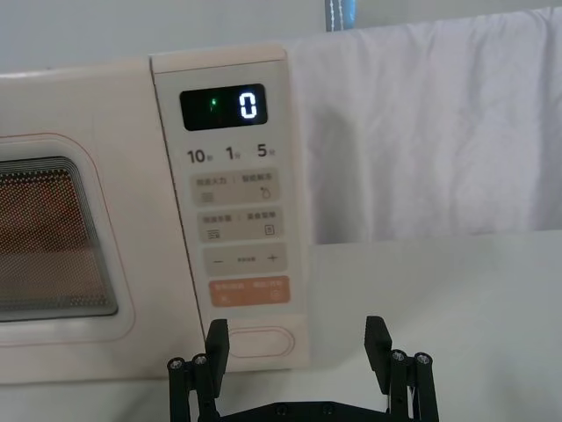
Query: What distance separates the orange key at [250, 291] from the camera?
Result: About 0.252 m from the camera.
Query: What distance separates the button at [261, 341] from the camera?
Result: About 0.268 m from the camera.
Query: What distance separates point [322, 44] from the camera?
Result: About 0.506 m from the camera.
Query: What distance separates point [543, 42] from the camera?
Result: About 0.484 m from the camera.
